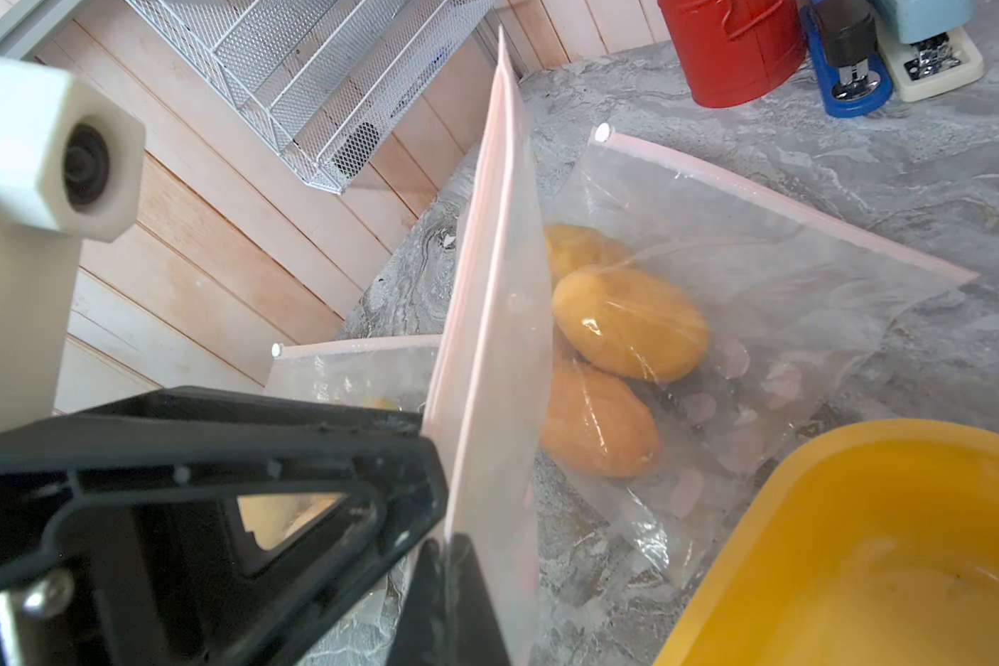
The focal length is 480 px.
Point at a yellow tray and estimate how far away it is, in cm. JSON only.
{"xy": [933, 578], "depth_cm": 19.7}
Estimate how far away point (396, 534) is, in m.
0.092
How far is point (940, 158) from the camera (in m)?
0.294
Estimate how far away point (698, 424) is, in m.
0.293
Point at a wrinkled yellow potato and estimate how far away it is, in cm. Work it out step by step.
Pixel: (630, 321)
Edge pixels: (609, 372), (647, 274)
Size in the image = sqrt((647 - 609)^2 + (372 - 274)^2) = 105 px
True size ≈ 6.0 cm
Depth = focal length * true size / size in the image = 480 * 6.0 / 105 = 27.4 cm
